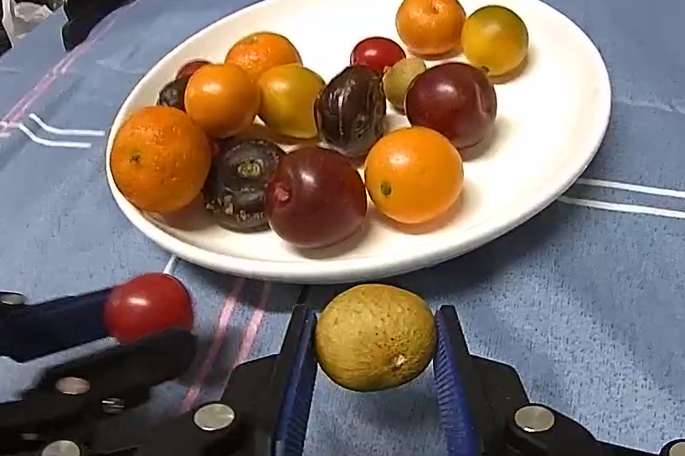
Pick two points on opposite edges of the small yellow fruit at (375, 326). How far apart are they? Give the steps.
True size: about 2.4 cm
Edges: (375, 284), (375, 390)
Size in pixels = 390 - 284 = 106 px
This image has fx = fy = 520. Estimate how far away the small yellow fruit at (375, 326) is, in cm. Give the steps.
Distance from the camera = focal length * true size / size in pixels = 520 * 2.4 / 106 = 11.8 cm
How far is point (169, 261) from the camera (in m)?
0.22
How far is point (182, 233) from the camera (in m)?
0.21
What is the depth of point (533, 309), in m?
0.18
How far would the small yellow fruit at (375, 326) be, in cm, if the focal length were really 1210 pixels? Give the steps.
Distance from the camera = focal length * true size / size in pixels = 1210 * 2.4 / 106 = 27.4 cm
